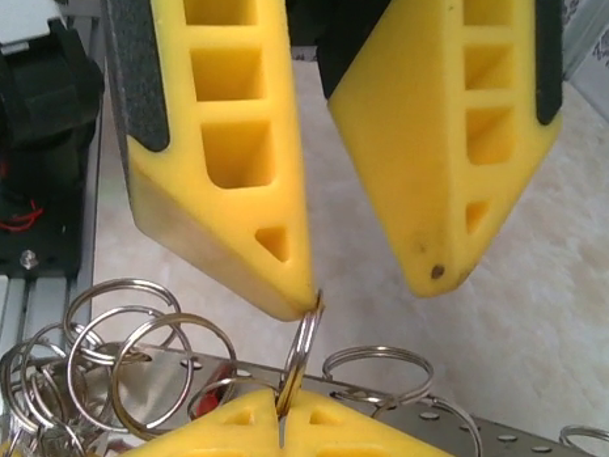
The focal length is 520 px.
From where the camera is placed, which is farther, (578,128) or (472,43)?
(578,128)

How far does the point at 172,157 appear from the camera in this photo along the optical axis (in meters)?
0.073

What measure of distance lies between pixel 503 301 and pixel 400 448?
0.449m

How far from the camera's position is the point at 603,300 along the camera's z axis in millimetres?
516

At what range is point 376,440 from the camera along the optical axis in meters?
0.073

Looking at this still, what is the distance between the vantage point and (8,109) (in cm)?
32.9

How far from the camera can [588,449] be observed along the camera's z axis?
403 millimetres

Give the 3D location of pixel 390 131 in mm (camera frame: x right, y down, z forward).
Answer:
(18, -20, 107)

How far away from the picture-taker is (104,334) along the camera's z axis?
368 millimetres

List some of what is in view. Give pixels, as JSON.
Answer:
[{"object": "thin keyring", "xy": [303, 350]}]

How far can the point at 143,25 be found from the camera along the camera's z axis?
0.070 m

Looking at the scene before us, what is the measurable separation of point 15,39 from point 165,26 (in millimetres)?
324

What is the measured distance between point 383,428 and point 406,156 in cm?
5.1

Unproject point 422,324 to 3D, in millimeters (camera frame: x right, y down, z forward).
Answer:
(100, 81, 445)

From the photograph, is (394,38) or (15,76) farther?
(15,76)

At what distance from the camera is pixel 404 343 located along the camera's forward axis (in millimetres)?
427

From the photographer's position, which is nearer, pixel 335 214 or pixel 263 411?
pixel 263 411

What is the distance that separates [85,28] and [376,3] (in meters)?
0.601
